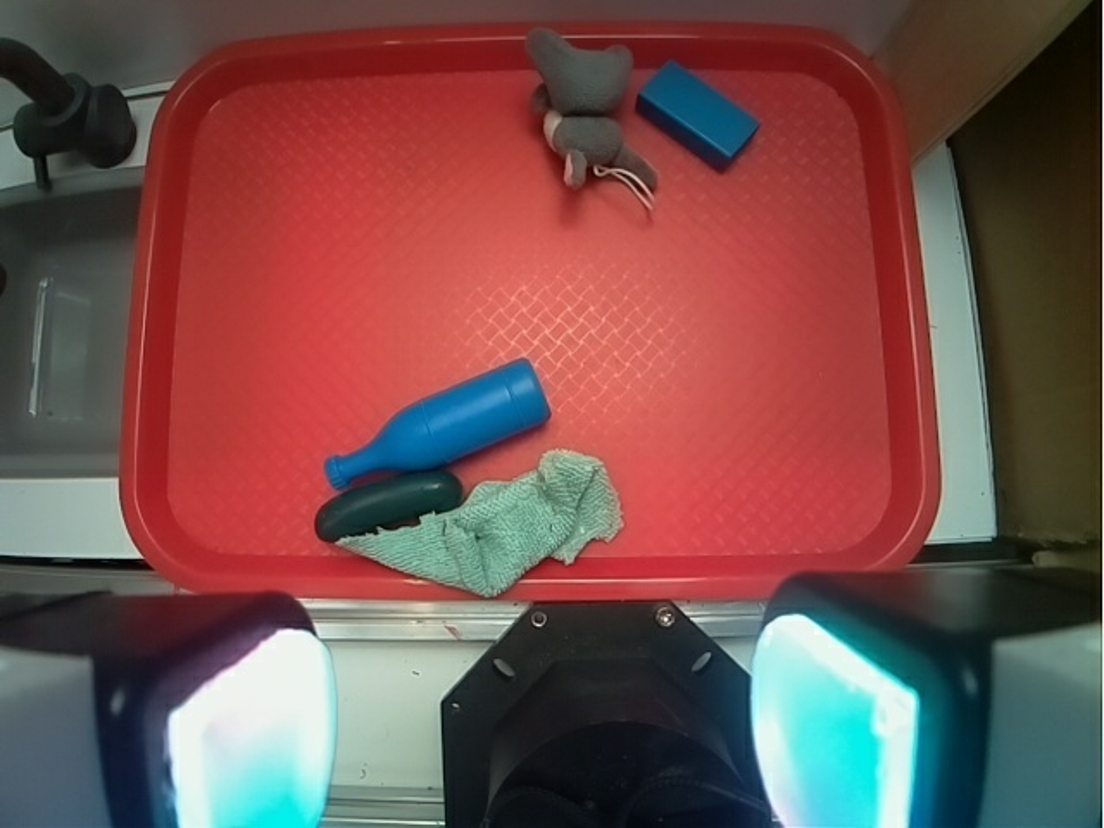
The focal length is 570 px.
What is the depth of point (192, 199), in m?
0.312
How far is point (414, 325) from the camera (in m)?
0.301
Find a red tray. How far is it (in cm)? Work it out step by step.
Pixel: (175, 311)
Opposite edges: (131, 311), (925, 311)
Size in pixels = 925 - 131 = 794 px
Real size: about 42.0 cm
Depth = focal length * real size / size in pixels = 570 * 42.0 / 794 = 30.2 cm
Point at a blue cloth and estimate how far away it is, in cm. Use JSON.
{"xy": [502, 526], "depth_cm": 27.1}
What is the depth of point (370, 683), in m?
0.287
